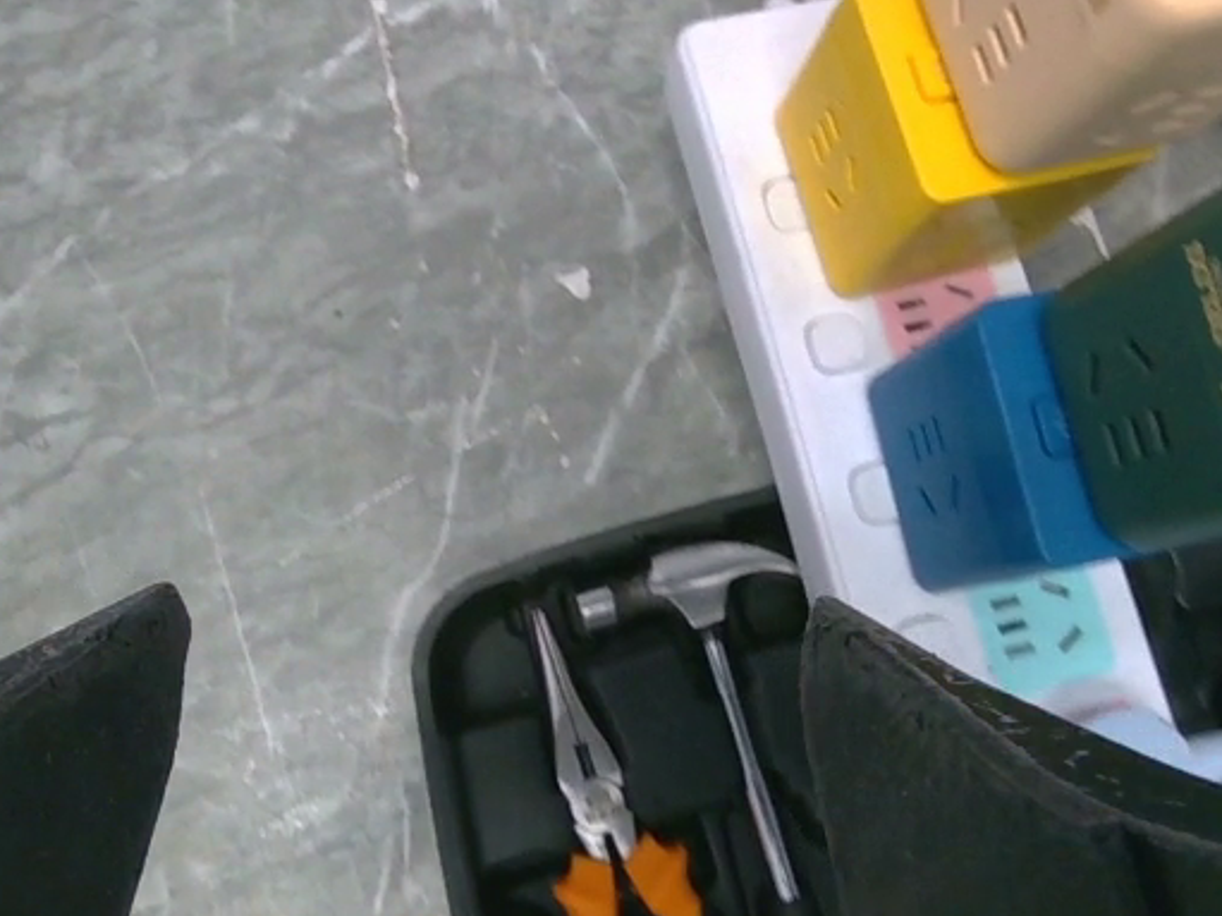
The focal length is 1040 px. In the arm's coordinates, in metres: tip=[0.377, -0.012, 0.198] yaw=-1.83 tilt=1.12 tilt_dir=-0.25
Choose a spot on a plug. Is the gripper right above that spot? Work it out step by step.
Plug: pixel (1117, 15)
Where the gripper would land: (521, 676)
Gap right in the image ~ 0.105 m
Gap up in the image ~ 0.106 m
Image right, in the arm's axes = (cos(yaw), sin(yaw)) = (cos(-1.83), sin(-1.83)) = (-0.256, -0.967)
Image up, in the arm's axes = (-sin(yaw), cos(yaw)) = (0.967, -0.256)
Move = gap right * image right + gap up * image up = 0.105 * (-0.256, -0.967) + 0.106 * (0.967, -0.256) = (0.076, -0.129) m
New position = tip + move = (0.377, -0.012) + (0.076, -0.129) = (0.453, -0.141) m
Length of the move = sqrt(0.076**2 + (-0.129)**2) = 0.150 m
Lined up (within 0.02 m)? 0.150 >= 0.02, so no
